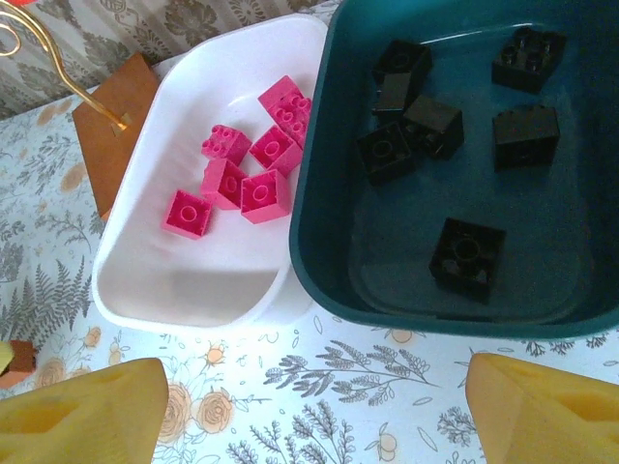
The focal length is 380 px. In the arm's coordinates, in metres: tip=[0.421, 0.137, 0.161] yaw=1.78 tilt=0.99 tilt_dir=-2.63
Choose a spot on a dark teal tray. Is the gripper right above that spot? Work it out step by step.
Dark teal tray: at (364, 239)
Spot straight below the gripper: (423, 404)
Offset right in the picture: about -0.022 m
Offset up in the picture: about 0.102 m
Picture right, in the arm's axes = (cos(yaw), sin(yaw)) = (cos(1.78), sin(1.78)) = (-0.208, 0.978)
Picture up, in the arm's axes = (-sin(yaw), cos(yaw)) = (-0.978, -0.208)
Move = offset right * picture right + offset up * picture up = -0.022 * (-0.208, 0.978) + 0.102 * (-0.978, -0.208) = (-0.095, -0.043) m
Target = tip + move = (0.421, 0.137) + (-0.095, -0.043) = (0.326, 0.094) m
Length of the move = sqrt((-0.095)^2 + (-0.043)^2) = 0.104 m
Lined up (within 0.02 m)? 0.104 >= 0.02, so no
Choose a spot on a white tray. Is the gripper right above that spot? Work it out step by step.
White tray: at (160, 280)
Spot straight below the gripper: (423, 404)
Offset right in the picture: about -0.194 m
Offset up in the picture: about 0.098 m
Picture right, in the arm's axes = (cos(yaw), sin(yaw)) = (cos(1.78), sin(1.78)) = (-0.208, 0.978)
Picture up, in the arm's axes = (-sin(yaw), cos(yaw)) = (-0.978, -0.208)
Move = offset right * picture right + offset up * picture up = -0.194 * (-0.208, 0.978) + 0.098 * (-0.978, -0.208) = (-0.055, -0.210) m
Target = tip + move = (0.421, 0.137) + (-0.055, -0.210) = (0.366, -0.073) m
Length of the move = sqrt((-0.055)^2 + (-0.210)^2) = 0.217 m
Lined up (within 0.02 m)? 0.217 >= 0.02, so no
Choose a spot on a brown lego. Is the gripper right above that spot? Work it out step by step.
Brown lego: at (22, 366)
Spot straight below the gripper: (423, 404)
Offset right in the picture: about -0.347 m
Offset up in the picture: about 0.042 m
Picture right, in the arm's axes = (cos(yaw), sin(yaw)) = (cos(1.78), sin(1.78)) = (-0.208, 0.978)
Picture up, in the arm's axes = (-sin(yaw), cos(yaw)) = (-0.978, -0.208)
Move = offset right * picture right + offset up * picture up = -0.347 * (-0.208, 0.978) + 0.042 * (-0.978, -0.208) = (0.031, -0.348) m
Target = tip + move = (0.421, 0.137) + (0.031, -0.348) = (0.452, -0.211) m
Length of the move = sqrt(0.031^2 + (-0.348)^2) = 0.349 m
Lined up (within 0.02 m)? 0.349 >= 0.02, so no
